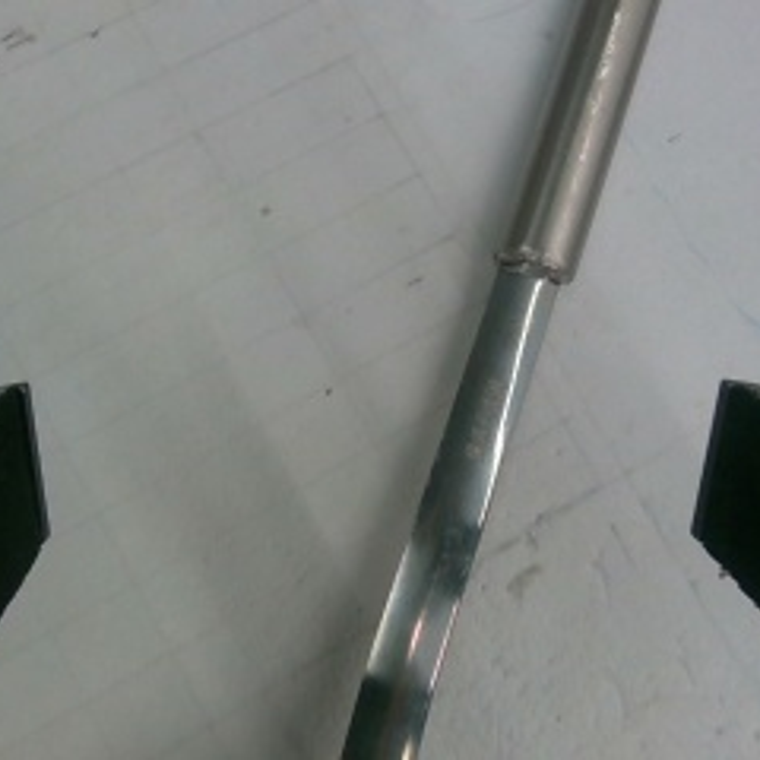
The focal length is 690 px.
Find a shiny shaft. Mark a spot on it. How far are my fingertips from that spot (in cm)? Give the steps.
Where the fingertips would meet: at (348, 419), depth ≈ 11.2 cm
Shiny shaft: at (603, 49), depth ≈ 18.4 cm
Ahead = object depth - fingertip depth = 18.4 - 11.2 = 7.2 cm
Right of the fingertips ≈ 7.4 cm
Down from the fingertips ≈ -9.5 cm
Straight-line distance = √(ahead² + right² + down²) = √(7.2² + 7.4² + (-9.5)²) = 14.0 cm
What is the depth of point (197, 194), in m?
0.184
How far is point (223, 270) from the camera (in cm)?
18.2
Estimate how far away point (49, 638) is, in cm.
17.0
